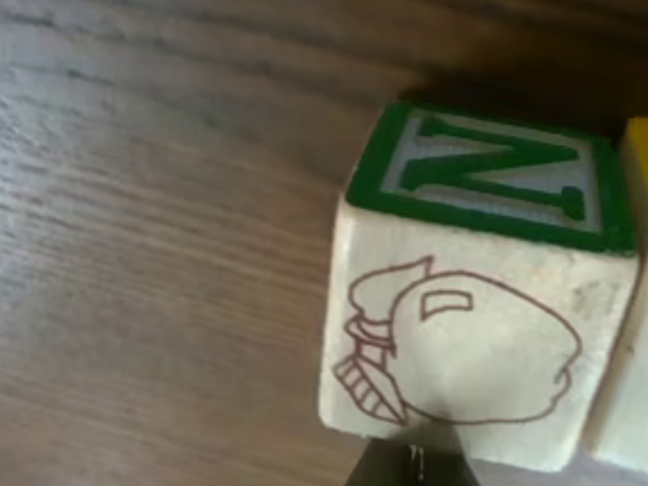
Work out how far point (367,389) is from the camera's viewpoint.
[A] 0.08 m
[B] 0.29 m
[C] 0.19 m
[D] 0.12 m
A
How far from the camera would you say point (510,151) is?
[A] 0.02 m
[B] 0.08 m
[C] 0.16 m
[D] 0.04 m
B
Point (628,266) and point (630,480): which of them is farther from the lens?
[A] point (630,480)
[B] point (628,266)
A
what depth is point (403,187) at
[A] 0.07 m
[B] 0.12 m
A
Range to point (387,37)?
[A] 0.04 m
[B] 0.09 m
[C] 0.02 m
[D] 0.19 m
B
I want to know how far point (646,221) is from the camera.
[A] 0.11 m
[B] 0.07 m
B
